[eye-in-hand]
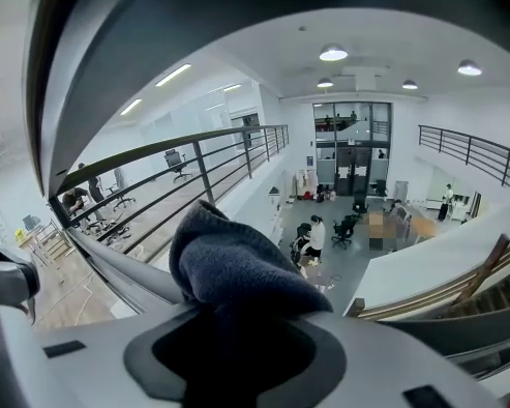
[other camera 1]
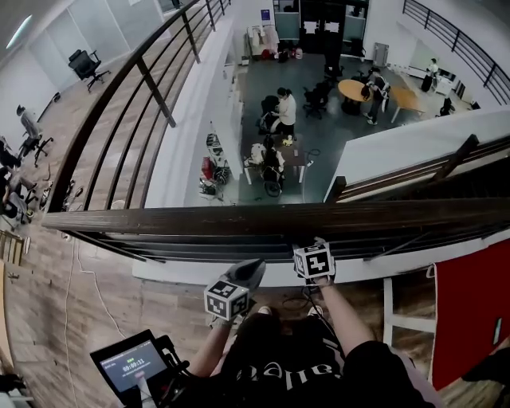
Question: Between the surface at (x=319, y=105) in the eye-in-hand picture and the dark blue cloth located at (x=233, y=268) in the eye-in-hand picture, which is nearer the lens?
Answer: the dark blue cloth located at (x=233, y=268) in the eye-in-hand picture

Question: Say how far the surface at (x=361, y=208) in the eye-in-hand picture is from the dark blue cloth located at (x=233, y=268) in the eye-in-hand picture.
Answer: 7.19m

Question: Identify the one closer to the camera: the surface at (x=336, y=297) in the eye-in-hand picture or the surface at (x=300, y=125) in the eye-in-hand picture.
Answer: the surface at (x=336, y=297) in the eye-in-hand picture

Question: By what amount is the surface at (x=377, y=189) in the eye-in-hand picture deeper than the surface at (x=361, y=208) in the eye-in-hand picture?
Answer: 1.33m

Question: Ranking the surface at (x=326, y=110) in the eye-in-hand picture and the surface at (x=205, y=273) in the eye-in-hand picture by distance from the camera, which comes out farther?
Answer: the surface at (x=326, y=110) in the eye-in-hand picture

